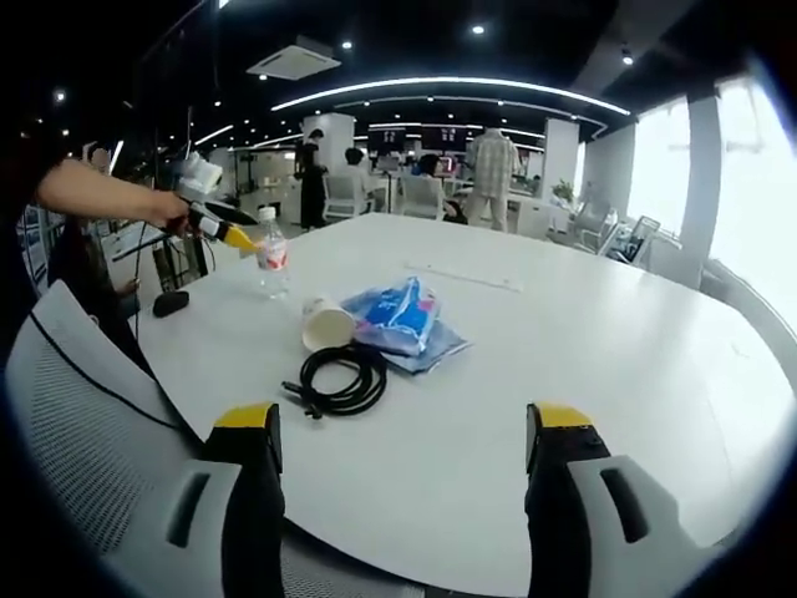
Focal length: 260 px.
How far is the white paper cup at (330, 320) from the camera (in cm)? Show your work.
True size: about 7.0 cm
Edge pixels: (303, 327), (352, 316)
Apparent size = sqrt((352 - 303)^2 + (327 - 316)^2) = 50 px
Depth = focal length * true size / apparent size = 260 * 7.0 / 50 = 36.4 cm
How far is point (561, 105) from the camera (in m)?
3.351
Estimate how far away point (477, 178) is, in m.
2.557
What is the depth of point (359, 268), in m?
0.640
